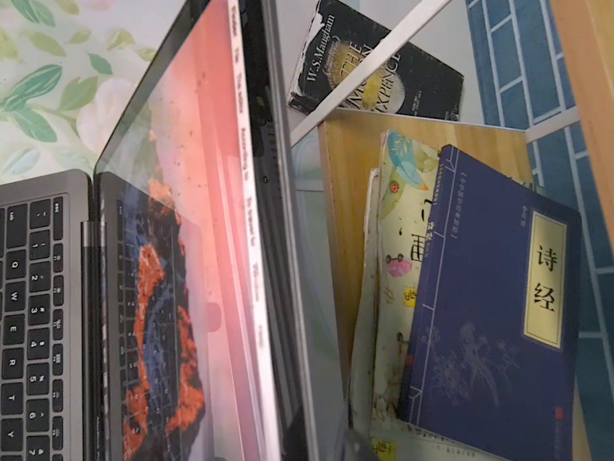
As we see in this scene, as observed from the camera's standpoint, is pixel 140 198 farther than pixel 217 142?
Yes

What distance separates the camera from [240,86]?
0.403 ft

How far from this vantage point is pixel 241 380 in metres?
0.115

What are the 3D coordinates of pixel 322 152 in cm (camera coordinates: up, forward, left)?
(5.4, 32.3, -0.9)

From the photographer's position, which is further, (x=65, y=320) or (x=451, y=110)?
(x=451, y=110)

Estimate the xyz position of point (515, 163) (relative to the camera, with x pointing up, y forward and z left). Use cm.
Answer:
(5.5, 39.4, -17.1)

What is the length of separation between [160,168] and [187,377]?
0.081 meters

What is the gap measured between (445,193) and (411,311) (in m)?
0.086

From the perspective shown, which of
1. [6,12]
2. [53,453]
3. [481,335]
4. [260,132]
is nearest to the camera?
[260,132]

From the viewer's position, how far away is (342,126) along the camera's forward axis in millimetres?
325

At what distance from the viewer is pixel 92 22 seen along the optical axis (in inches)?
16.10

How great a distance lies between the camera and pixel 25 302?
0.251 metres

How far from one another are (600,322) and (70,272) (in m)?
0.536

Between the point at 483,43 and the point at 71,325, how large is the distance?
2.160ft

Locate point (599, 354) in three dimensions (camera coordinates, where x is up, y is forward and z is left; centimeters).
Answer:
(-12.0, 52.1, -30.3)

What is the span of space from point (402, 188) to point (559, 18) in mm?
165

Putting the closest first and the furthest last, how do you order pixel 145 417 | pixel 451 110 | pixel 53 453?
1. pixel 145 417
2. pixel 53 453
3. pixel 451 110

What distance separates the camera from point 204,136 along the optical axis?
14.1 centimetres

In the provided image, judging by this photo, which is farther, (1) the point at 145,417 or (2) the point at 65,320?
(2) the point at 65,320

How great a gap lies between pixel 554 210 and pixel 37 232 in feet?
1.289

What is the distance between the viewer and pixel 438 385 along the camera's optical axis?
0.307m

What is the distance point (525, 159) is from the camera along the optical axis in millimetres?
401

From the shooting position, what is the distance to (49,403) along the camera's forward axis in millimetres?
240
